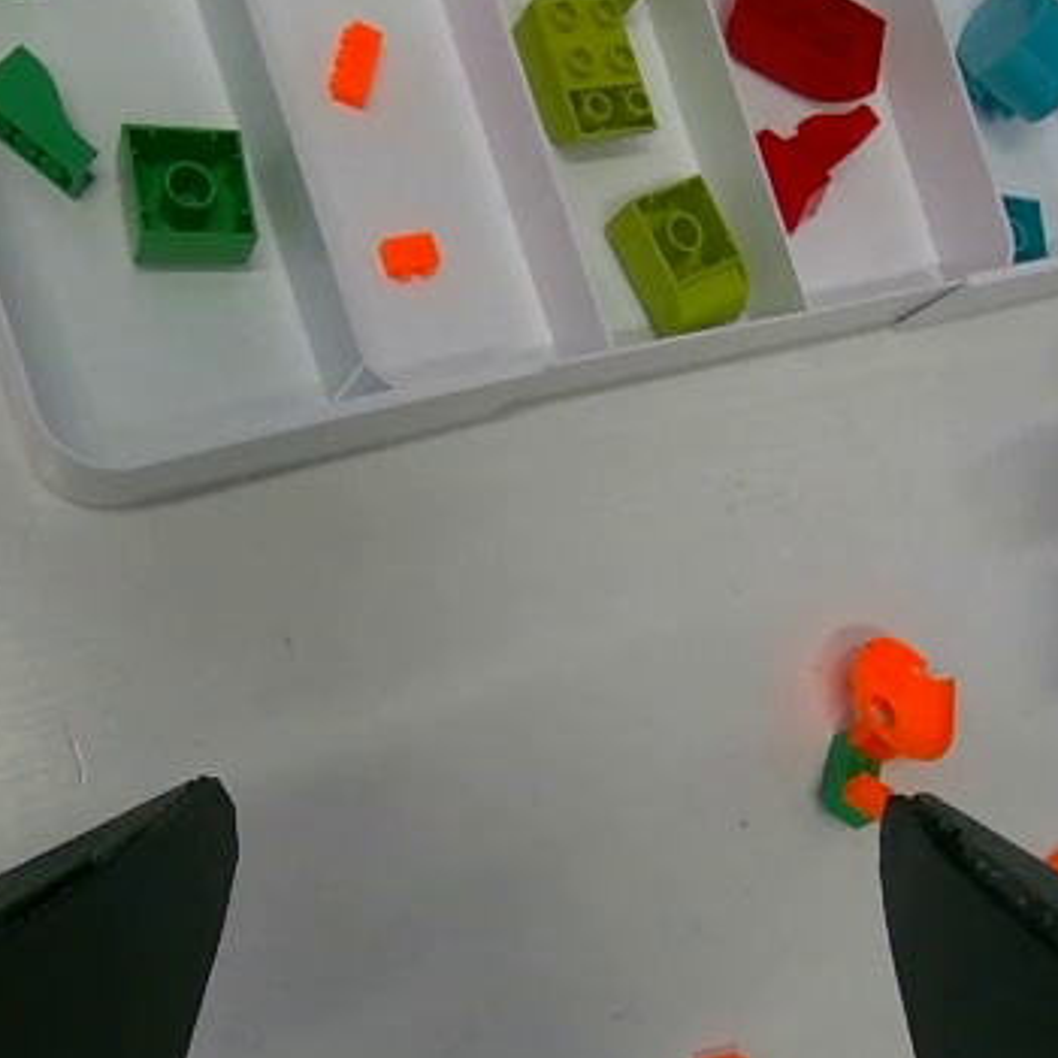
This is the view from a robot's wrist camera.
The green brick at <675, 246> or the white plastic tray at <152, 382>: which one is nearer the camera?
The white plastic tray is closer.
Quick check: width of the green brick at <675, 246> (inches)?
1.5 inches wide.
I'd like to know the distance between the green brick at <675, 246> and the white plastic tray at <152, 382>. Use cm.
The distance is about 17.2 centimetres.
